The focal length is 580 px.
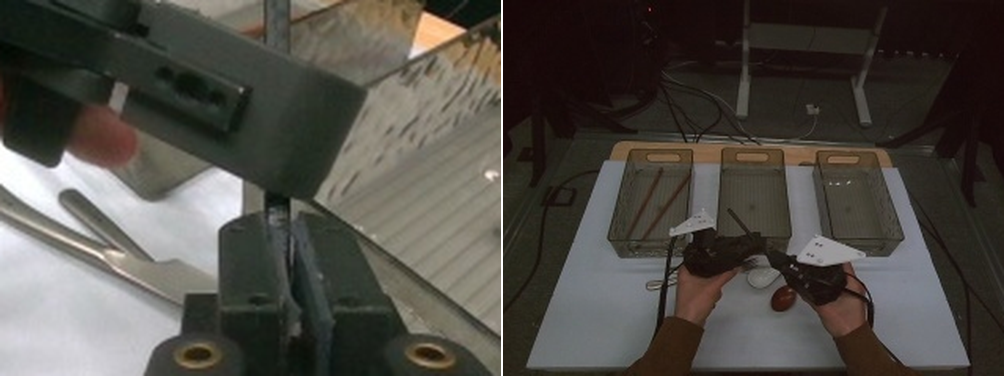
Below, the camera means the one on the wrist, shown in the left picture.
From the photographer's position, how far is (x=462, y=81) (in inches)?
14.37

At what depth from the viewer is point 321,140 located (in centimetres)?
10.8

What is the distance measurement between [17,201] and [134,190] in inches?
2.55

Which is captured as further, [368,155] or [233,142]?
[368,155]

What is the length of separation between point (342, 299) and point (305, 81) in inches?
1.68

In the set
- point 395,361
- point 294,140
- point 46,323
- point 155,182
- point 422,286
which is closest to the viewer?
point 395,361

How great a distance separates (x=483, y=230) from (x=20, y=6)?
285 mm

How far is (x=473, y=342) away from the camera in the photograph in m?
0.185

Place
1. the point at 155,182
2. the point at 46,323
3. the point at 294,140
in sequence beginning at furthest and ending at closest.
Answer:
the point at 155,182
the point at 46,323
the point at 294,140

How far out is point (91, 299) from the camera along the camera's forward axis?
273 millimetres

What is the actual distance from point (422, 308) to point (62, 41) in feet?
0.485

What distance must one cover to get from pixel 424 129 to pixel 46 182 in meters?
0.230

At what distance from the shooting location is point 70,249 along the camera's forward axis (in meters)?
0.292

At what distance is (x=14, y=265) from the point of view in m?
0.286

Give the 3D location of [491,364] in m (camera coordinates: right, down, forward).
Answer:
(0.076, 0.056, 0.182)

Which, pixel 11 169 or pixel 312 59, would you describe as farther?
pixel 312 59

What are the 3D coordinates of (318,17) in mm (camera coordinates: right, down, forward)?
(39, -99, 349)

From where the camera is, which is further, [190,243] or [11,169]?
[11,169]

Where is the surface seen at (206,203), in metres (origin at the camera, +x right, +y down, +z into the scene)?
(-0.025, 0.010, 0.329)

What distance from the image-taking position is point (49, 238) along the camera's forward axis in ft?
0.972

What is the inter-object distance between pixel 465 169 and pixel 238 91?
29.3 cm

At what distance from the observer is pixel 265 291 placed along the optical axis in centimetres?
7.7

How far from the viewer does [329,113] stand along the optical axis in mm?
107
